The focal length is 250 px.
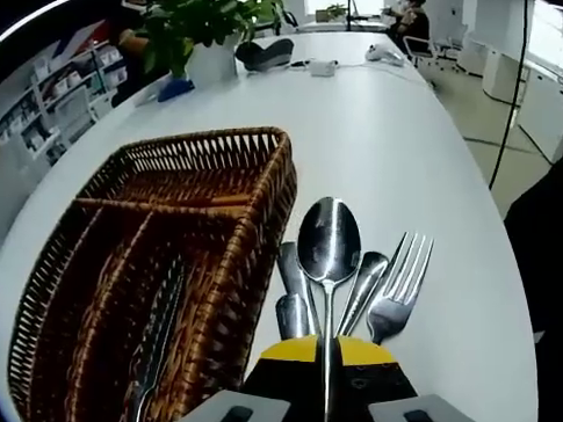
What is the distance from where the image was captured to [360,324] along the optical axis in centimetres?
12.9

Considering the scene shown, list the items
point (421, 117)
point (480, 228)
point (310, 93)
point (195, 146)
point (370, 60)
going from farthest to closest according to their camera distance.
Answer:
point (370, 60) → point (310, 93) → point (421, 117) → point (195, 146) → point (480, 228)

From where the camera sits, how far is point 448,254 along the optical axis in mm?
145

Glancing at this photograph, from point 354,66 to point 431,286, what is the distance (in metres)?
0.567

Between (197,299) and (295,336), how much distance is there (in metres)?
0.074

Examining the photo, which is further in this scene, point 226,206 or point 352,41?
point 352,41

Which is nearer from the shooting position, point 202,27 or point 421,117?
point 421,117

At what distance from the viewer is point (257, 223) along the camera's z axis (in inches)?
5.65

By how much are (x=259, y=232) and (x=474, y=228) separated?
167 mm

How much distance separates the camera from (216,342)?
0.331 ft

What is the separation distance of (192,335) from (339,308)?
0.322ft

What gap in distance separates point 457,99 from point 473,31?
67.86 inches

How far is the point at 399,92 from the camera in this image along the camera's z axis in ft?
1.197

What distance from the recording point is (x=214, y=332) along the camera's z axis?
3.93 inches

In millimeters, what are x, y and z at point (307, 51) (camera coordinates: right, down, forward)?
(64, -576, 748)

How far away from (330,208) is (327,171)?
0.254 feet

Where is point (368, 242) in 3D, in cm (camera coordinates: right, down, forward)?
(6.2, 2.3, 16.8)

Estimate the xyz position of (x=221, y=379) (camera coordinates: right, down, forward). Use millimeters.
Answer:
(-35, 83, 100)

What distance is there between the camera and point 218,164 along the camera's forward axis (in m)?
0.249

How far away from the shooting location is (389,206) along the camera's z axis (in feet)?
0.613

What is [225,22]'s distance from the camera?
0.431 meters

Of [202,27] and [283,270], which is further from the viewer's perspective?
[202,27]

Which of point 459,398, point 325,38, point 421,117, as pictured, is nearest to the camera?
point 459,398
